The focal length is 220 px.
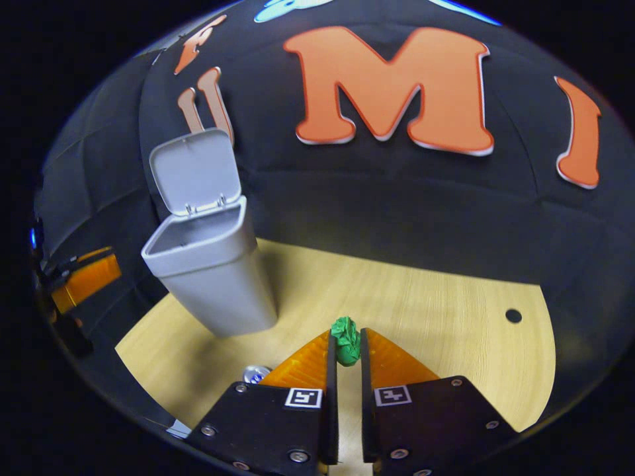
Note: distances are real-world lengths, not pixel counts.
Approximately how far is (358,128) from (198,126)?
52.1cm

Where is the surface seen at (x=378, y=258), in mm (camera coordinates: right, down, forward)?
(191, 74, 649)

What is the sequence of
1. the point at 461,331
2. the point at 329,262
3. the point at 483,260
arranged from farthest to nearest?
the point at 329,262 → the point at 483,260 → the point at 461,331

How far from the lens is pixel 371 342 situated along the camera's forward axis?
11.1 centimetres

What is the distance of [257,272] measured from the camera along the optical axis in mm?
408

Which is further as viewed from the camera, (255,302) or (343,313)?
(343,313)

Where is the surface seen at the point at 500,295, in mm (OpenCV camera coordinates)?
(549, 195, 448)

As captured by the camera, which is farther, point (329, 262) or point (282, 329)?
point (329, 262)

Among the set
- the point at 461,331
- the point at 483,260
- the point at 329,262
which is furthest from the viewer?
the point at 329,262

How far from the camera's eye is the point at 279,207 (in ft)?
2.133

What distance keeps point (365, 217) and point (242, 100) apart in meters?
0.494

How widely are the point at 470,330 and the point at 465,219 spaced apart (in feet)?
1.048

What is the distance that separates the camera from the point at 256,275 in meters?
0.406

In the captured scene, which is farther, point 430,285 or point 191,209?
point 430,285

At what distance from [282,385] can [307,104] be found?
1.645 feet

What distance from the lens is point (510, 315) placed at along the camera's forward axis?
37.5cm

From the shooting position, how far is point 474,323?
39.7 cm

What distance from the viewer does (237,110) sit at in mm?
445

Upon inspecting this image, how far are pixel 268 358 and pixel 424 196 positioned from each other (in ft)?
1.853

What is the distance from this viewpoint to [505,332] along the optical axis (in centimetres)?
33.8

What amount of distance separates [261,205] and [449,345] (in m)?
0.703

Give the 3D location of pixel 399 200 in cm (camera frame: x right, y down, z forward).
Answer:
(19.2, -10.2, 47.1)

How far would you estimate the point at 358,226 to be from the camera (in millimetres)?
584
